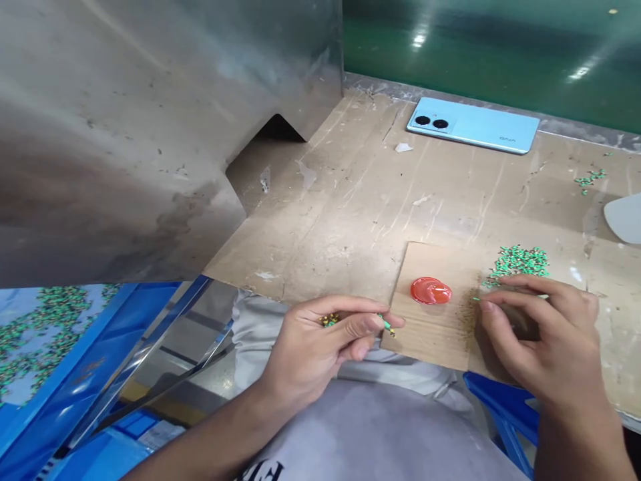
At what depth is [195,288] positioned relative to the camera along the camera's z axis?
512 millimetres

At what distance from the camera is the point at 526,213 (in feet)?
0.747

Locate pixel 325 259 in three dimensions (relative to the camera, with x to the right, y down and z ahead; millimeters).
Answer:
(7, 31, 250)

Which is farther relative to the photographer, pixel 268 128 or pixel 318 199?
pixel 268 128

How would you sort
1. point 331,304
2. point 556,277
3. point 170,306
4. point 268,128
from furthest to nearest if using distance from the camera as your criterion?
point 170,306
point 268,128
point 556,277
point 331,304

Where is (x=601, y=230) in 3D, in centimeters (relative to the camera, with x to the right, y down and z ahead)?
(33.4, -1.6, 21.0)

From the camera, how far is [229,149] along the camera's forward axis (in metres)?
0.197

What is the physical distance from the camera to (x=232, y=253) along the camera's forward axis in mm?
271

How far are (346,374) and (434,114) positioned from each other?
490 millimetres

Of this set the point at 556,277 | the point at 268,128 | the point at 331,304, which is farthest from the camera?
the point at 268,128

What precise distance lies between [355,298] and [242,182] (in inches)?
9.81

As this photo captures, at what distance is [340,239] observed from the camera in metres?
0.253

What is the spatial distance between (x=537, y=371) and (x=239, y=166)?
42.6 cm

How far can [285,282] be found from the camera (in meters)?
0.251

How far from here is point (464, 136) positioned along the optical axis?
0.256m

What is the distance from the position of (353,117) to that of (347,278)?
0.960 feet

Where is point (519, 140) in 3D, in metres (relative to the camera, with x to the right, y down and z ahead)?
(0.260, -0.173, 0.245)

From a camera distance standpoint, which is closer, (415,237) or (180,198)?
(180,198)

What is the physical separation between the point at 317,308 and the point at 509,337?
0.172m

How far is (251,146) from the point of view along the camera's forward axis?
1.024 feet

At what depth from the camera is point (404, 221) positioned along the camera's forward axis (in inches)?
9.77

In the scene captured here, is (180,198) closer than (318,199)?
Yes

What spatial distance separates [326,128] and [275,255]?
0.244m
